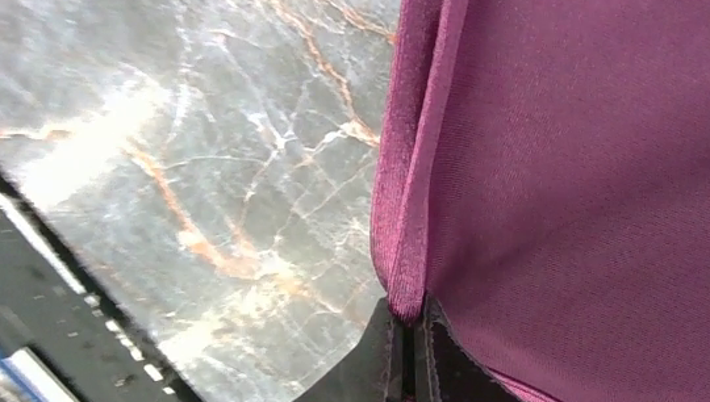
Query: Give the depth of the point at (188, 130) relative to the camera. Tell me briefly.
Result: Depth: 16.3 centimetres.
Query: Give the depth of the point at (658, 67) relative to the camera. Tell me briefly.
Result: Depth: 11.4 centimetres.
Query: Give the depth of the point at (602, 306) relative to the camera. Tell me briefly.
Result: Depth: 13.8 centimetres.
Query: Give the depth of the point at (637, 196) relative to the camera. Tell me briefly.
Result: Depth: 12.4 centimetres.
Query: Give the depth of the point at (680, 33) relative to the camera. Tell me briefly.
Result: Depth: 11.0 centimetres.
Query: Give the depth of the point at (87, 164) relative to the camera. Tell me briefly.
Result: Depth: 17.9 centimetres.
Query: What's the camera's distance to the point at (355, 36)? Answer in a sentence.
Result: I'd estimate 13.7 centimetres.
